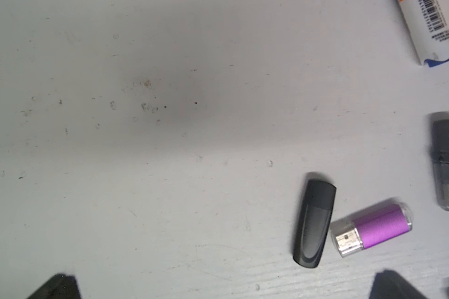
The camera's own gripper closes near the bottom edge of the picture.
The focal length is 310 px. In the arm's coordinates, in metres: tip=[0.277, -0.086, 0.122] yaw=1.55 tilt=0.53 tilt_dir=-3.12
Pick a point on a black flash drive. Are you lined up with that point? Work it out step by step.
Black flash drive: at (313, 223)
Where the gripper would land: (233, 203)
Gap right in the picture ~ 0.051 m
Gap up in the picture ~ -0.010 m
Picture right, in the arm's axes = (cos(yaw), sin(yaw)) = (cos(1.55), sin(1.55)) = (0.021, 1.000)
Picture up, in the arm's axes = (-sin(yaw), cos(yaw)) = (-1.000, 0.021)
Move = gap right * picture right + gap up * picture up = 0.051 * (0.021, 1.000) + (-0.010) * (-1.000, 0.021) = (0.011, 0.051) m
Target = tip + move = (0.277, -0.086) + (0.011, 0.051) = (0.288, -0.035) m
Distance to move = sqrt(0.011**2 + 0.051**2) = 0.052 m
Lined up (within 0.02 m)? 0.052 >= 0.02, so no
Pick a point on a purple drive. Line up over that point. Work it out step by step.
Purple drive: at (377, 227)
Where the gripper would land: (233, 203)
Gap right in the picture ~ 0.091 m
Gap up in the picture ~ -0.013 m
Picture right, in the arm's axes = (cos(yaw), sin(yaw)) = (cos(1.55), sin(1.55)) = (0.021, 1.000)
Picture up, in the arm's axes = (-sin(yaw), cos(yaw)) = (-1.000, 0.021)
Move = gap right * picture right + gap up * picture up = 0.091 * (0.021, 1.000) + (-0.013) * (-1.000, 0.021) = (0.015, 0.091) m
Target = tip + move = (0.277, -0.086) + (0.015, 0.091) = (0.292, 0.005) m
Distance to move = sqrt(0.015**2 + 0.091**2) = 0.092 m
Lined up before moving (within 0.02 m)? 0.092 >= 0.02, so no
